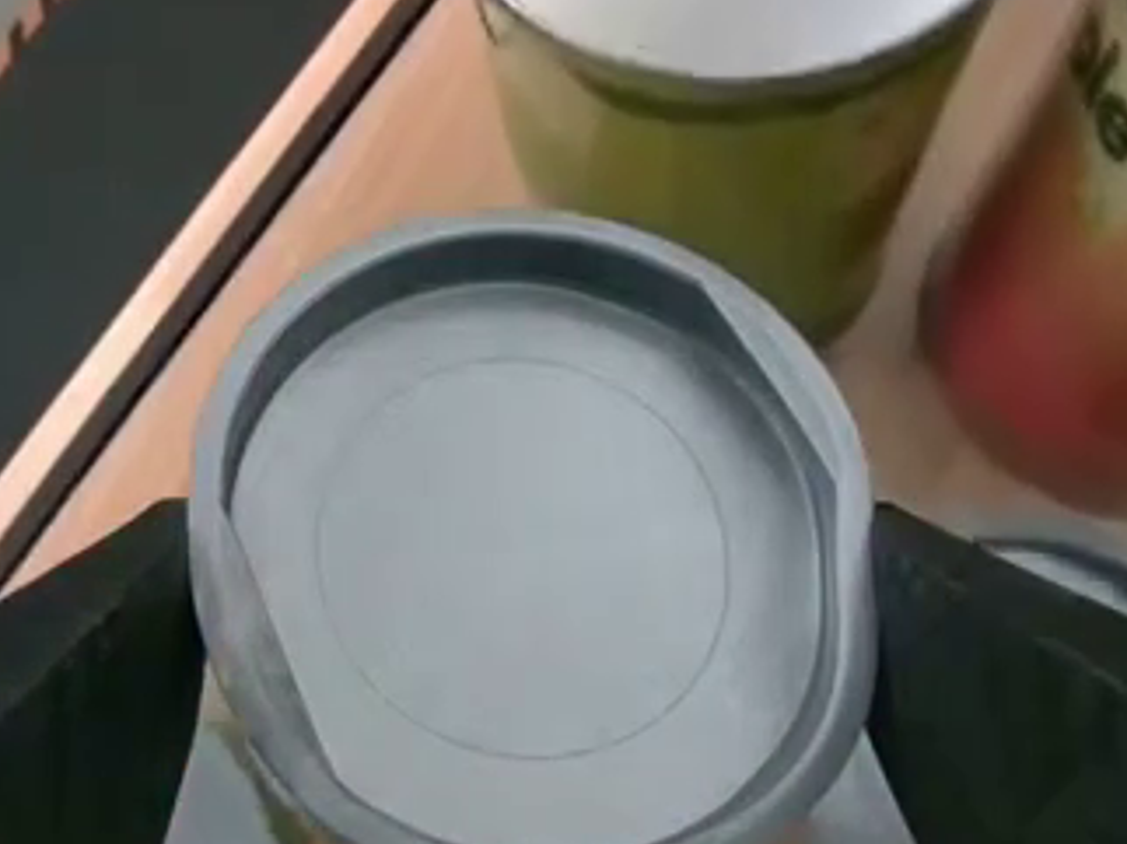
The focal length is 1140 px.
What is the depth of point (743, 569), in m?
0.104
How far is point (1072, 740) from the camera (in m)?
0.073
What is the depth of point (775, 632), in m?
0.102
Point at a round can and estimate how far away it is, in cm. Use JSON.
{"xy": [533, 499], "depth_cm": 10.8}
